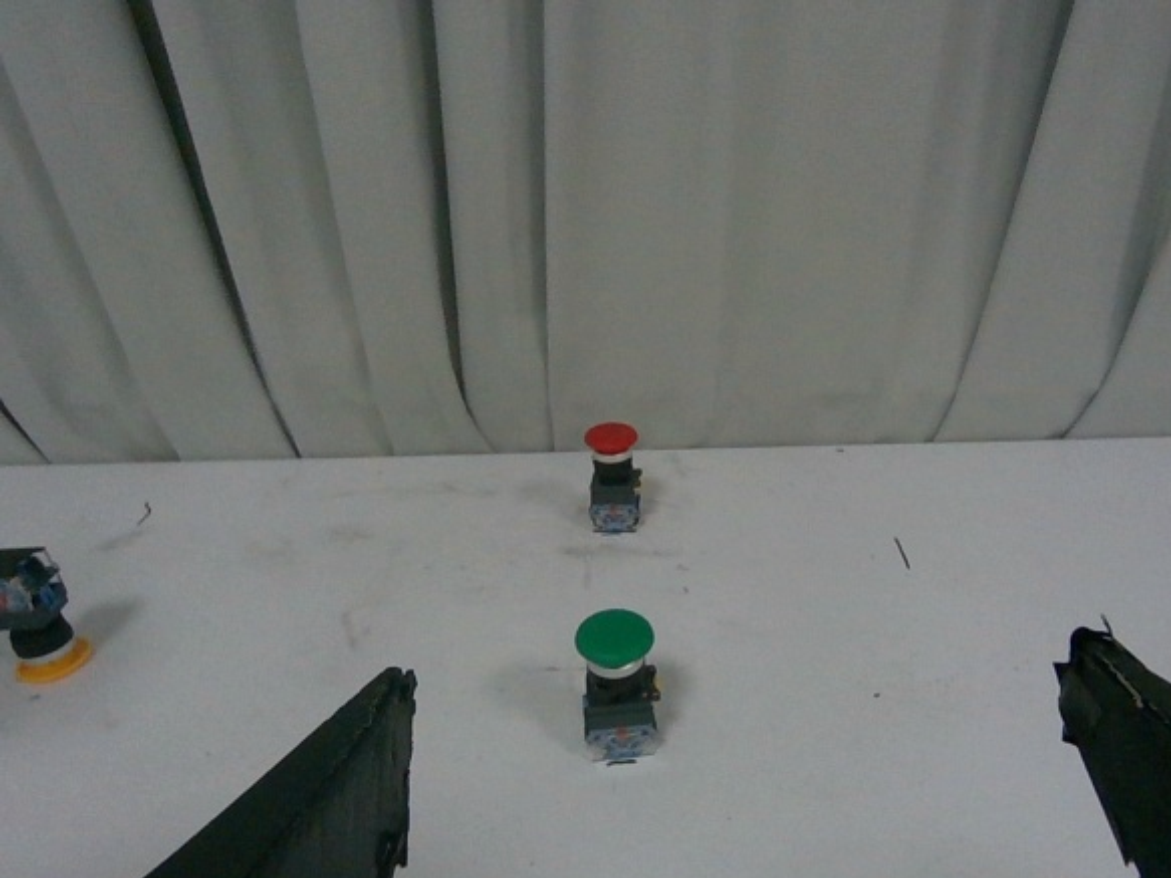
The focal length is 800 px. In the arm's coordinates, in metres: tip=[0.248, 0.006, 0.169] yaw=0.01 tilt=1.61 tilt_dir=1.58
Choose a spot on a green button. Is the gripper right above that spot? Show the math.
Green button: pixel (617, 686)
Going straight down, the gripper lands: below the picture
Offset right in the picture: about -0.027 m
Offset up in the picture: about 0.217 m
Picture right, in the arm's axes = (cos(yaw), sin(yaw)) = (cos(0.01), sin(0.01)) = (1.000, 0.010)
Picture up, in the arm's axes = (-sin(yaw), cos(yaw)) = (-0.010, 1.000)
Move = offset right * picture right + offset up * picture up = -0.027 * (1.000, 0.010) + 0.217 * (-0.010, 1.000) = (-0.029, 0.217) m
New position = tip + move = (0.248, 0.006) + (-0.029, 0.217) = (0.219, 0.223) m
Length of the move = sqrt((-0.029)^2 + 0.217^2) = 0.219 m
Lined up (within 0.02 m)? 0.219 >= 0.02, so no
